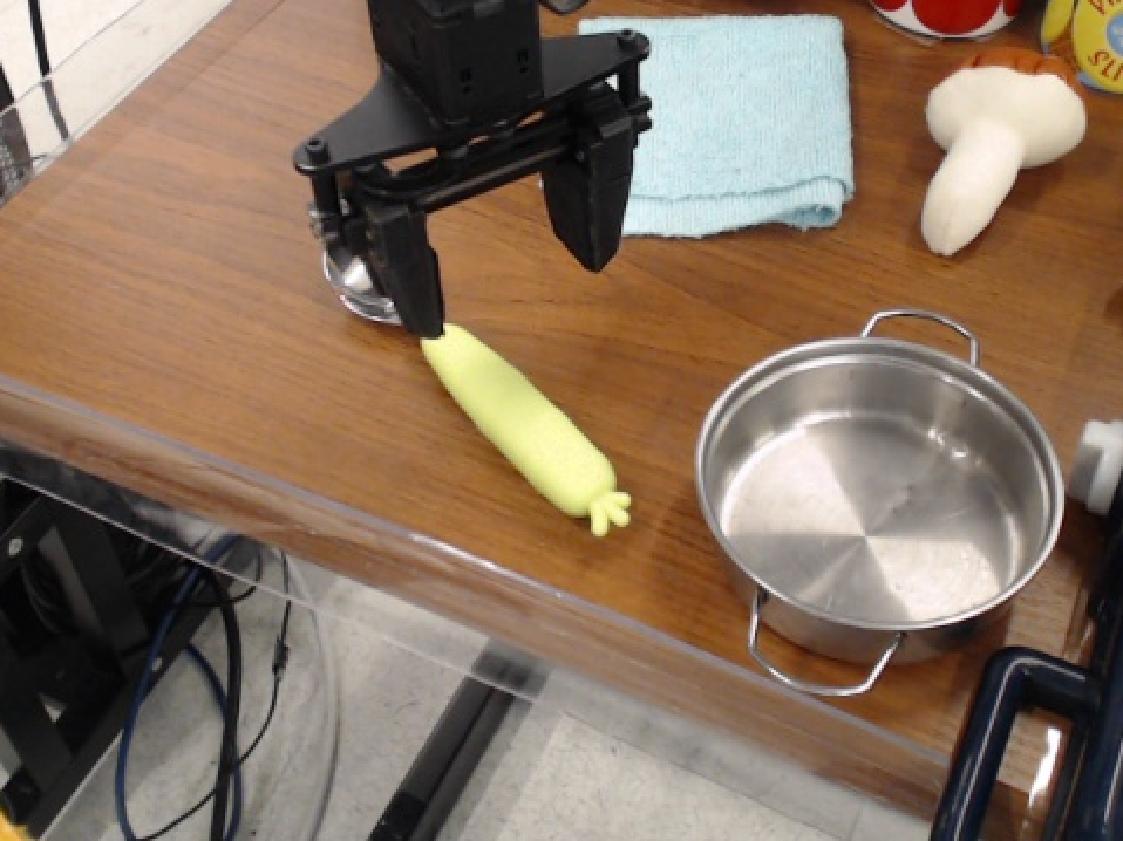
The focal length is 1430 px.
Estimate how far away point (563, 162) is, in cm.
41.1
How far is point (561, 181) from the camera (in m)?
0.415
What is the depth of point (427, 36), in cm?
34.6
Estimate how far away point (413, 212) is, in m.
0.365
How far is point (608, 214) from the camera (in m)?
0.405
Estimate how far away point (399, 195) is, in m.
0.370
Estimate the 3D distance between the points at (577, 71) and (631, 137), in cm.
2.5
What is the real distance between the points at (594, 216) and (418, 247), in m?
0.056
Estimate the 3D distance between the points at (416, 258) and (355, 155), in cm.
3.5
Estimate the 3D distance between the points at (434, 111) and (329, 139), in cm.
2.7
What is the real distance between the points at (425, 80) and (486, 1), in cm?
3.0
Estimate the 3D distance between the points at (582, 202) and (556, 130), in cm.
2.6
